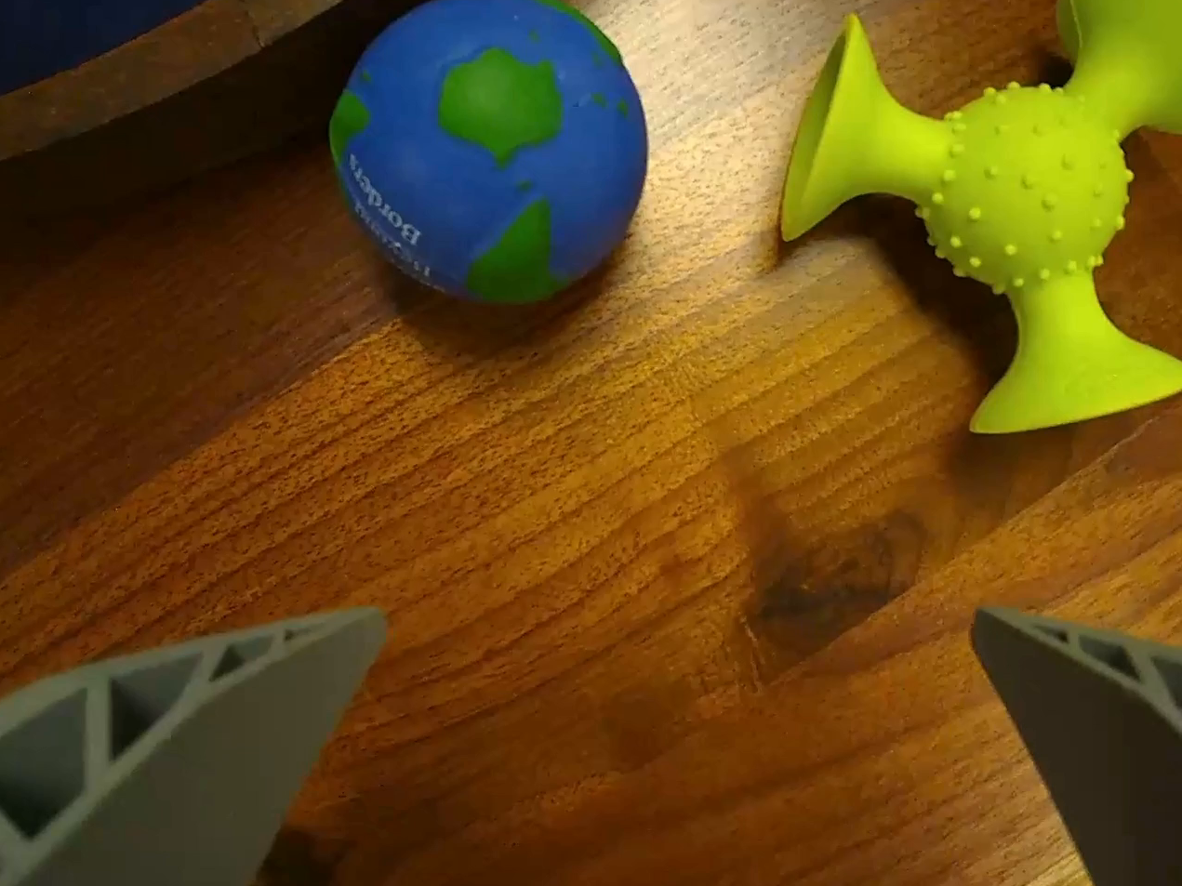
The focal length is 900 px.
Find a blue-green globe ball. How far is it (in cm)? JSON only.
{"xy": [490, 147], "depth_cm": 16.2}
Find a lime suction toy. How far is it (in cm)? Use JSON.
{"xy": [1018, 185], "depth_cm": 18.9}
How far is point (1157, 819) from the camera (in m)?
0.076
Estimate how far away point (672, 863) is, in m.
0.219
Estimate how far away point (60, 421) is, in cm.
21.4
